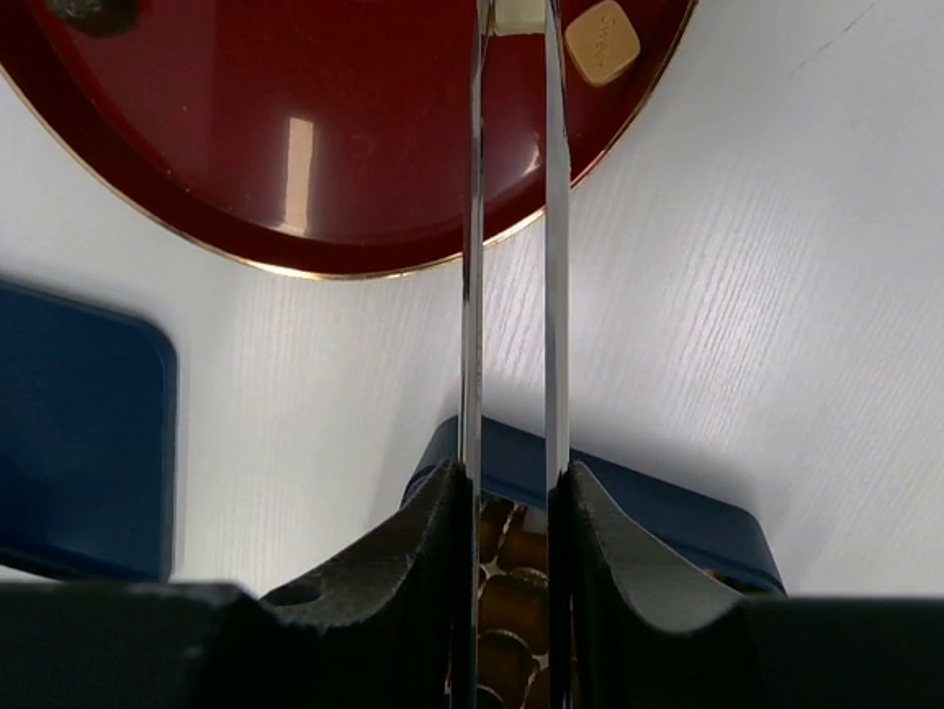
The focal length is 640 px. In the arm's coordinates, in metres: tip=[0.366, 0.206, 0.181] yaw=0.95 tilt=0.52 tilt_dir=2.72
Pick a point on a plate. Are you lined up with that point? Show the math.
Plate: pixel (288, 131)
Going straight down, the gripper lands at: (560, 308)
Gap right in the picture ≈ -0.120 m
Gap up in the picture ≈ 0.077 m
Picture right, in the arm's axes = (cos(yaw), sin(yaw)) = (cos(0.95), sin(0.95)) = (0.582, 0.813)
Picture up, in the arm's axes = (-sin(yaw), cos(yaw)) = (-0.813, 0.582)
Move = gap right × picture right + gap up × picture up = -0.120 × (0.582, 0.813) + 0.077 × (-0.813, 0.582) = (-0.132, -0.053) m
Goal = tip + move = (0.366, 0.206) + (-0.132, -0.053) = (0.234, 0.153) m
Distance to move = √((-0.132)² + (-0.053)²) = 0.142 m
Lined up (within 0.02 m)? 0.142 ≥ 0.02, so no
